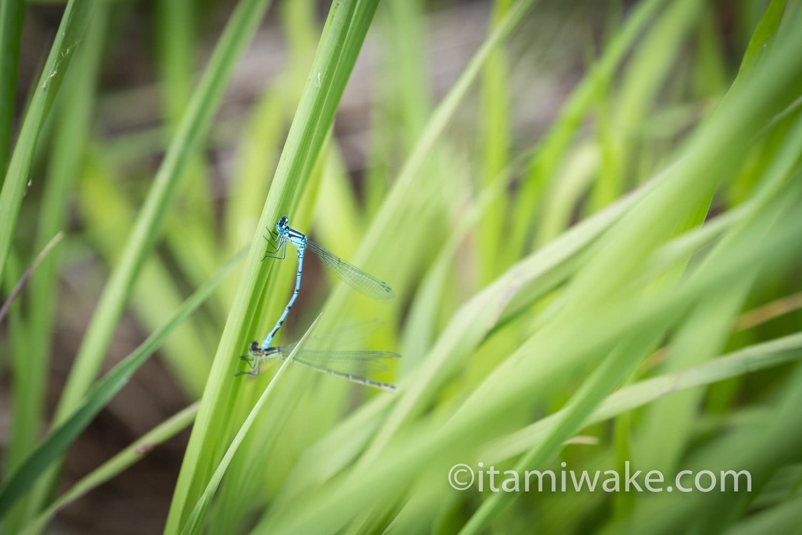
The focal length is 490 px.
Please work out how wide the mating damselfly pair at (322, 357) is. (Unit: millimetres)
It's about 34 mm across.

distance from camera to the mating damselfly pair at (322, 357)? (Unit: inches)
That's 4.1 in.

